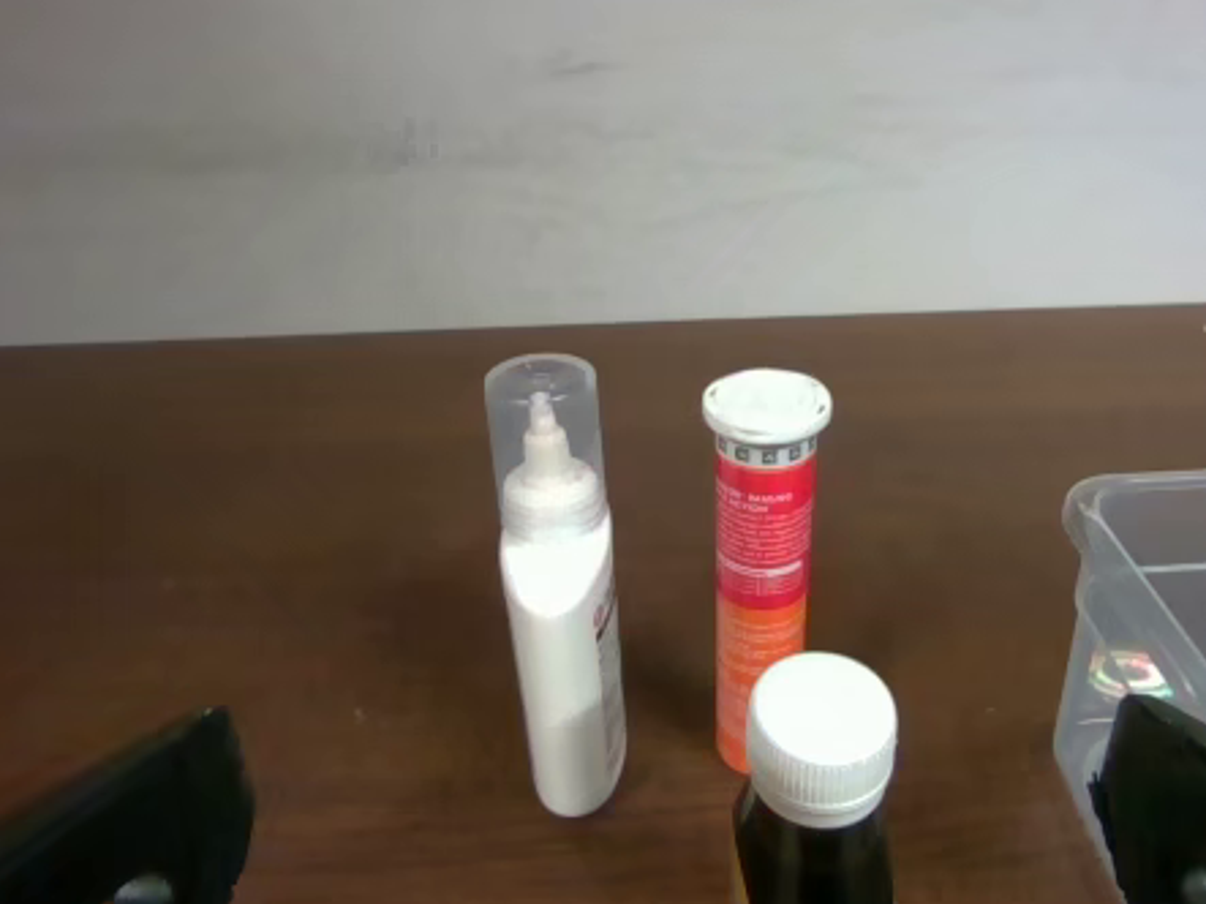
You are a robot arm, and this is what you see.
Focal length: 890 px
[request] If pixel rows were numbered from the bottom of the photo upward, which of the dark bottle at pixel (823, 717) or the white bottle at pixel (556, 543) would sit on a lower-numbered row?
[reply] the dark bottle
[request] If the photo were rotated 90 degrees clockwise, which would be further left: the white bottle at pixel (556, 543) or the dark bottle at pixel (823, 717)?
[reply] the dark bottle
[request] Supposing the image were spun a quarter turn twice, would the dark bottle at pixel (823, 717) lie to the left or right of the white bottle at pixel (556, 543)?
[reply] left
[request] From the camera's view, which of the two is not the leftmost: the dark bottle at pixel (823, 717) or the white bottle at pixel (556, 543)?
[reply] the dark bottle
